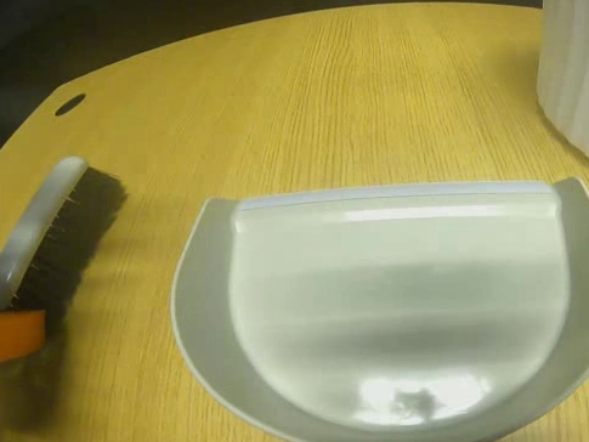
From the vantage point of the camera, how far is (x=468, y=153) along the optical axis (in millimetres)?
228

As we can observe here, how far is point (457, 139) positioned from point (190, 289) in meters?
0.193

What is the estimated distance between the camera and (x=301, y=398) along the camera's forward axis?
0.150 metres

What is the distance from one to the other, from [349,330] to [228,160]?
17.0cm

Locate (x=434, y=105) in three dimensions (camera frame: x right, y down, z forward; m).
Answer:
(0.098, -0.103, 0.269)

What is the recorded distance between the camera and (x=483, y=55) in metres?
0.310

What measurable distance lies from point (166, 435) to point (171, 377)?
0.035 meters

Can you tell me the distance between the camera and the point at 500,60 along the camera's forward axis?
0.985ft

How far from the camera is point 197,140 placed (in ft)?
1.008

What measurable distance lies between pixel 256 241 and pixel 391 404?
0.115m

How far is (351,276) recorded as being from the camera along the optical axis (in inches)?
7.05

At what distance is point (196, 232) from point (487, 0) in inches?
20.08

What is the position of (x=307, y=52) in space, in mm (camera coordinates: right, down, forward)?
(2, -197, 369)

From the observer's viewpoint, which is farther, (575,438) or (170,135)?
(170,135)

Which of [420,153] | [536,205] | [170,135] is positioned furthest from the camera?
[170,135]

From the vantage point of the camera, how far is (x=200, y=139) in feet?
1.006

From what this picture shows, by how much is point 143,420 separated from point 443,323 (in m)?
0.165

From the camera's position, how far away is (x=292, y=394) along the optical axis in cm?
15.3

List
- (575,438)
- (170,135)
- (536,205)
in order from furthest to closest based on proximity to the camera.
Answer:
(170,135) > (536,205) > (575,438)

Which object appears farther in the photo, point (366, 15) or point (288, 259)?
point (366, 15)

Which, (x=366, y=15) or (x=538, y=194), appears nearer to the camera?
(x=538, y=194)

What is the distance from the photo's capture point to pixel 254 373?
0.527 ft

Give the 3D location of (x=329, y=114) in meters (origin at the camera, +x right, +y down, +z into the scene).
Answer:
(0.022, -0.092, 0.286)
